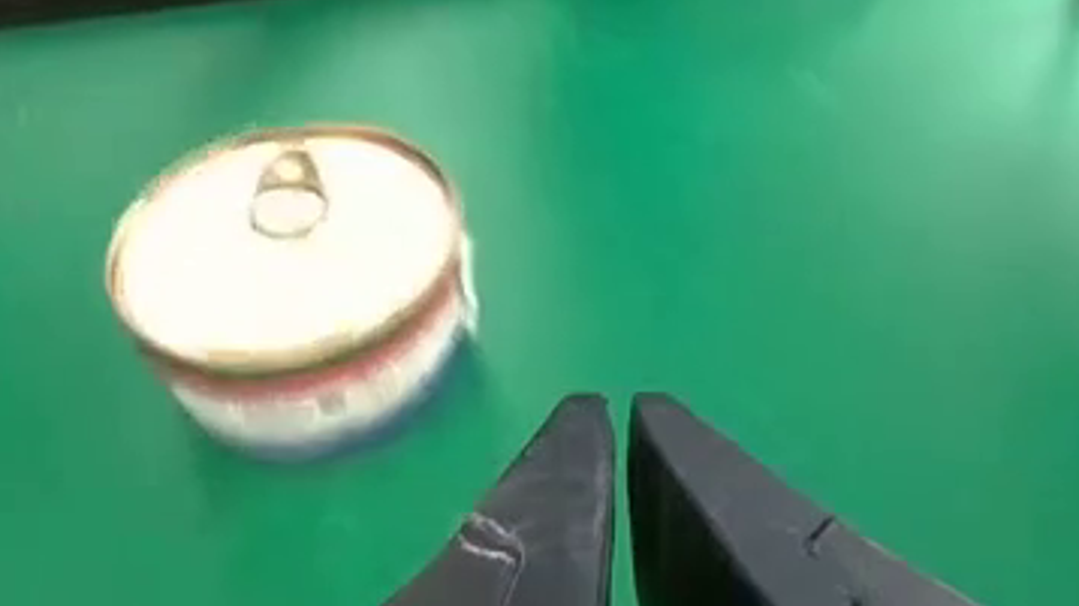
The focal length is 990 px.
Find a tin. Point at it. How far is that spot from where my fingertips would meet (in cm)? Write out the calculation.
Where the fingertips would meet: at (634, 446), depth ≈ 10.9 cm
Tin: at (293, 278), depth ≈ 22.4 cm
Ahead = object depth - fingertip depth = 22.4 - 10.9 = 11.5 cm
Right of the fingertips ≈ -6.6 cm
Down from the fingertips ≈ -1.9 cm
Distance = √(ahead² + right² + down²) = √(11.5² + (-6.6)² + (-1.9)²) = 13.4 cm
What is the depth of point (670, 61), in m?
0.367
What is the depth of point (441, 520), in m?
0.229
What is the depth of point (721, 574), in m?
0.072
